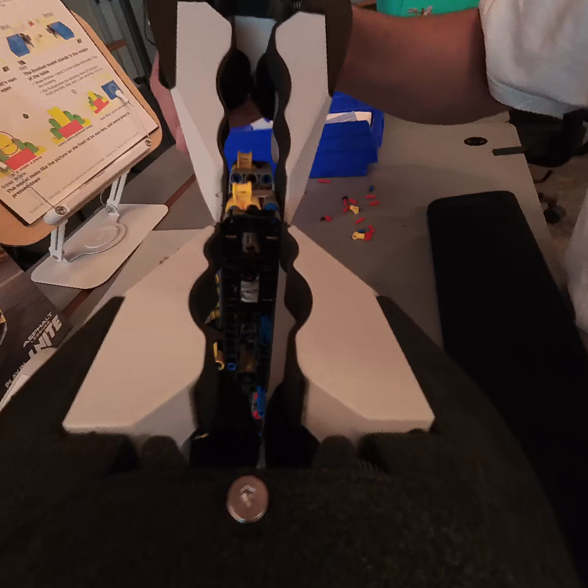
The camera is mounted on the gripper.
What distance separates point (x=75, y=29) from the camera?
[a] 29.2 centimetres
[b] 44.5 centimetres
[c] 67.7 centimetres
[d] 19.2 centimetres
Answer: [b]
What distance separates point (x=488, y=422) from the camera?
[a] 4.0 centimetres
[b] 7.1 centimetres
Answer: [b]
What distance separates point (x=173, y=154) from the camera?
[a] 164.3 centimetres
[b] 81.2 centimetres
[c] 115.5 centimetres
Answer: [b]
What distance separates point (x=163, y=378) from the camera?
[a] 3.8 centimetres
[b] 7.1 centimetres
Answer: [b]
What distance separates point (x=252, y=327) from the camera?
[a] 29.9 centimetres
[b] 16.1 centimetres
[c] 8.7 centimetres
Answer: [b]
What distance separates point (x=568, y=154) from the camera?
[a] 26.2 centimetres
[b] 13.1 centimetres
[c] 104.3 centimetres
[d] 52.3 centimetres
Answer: [c]
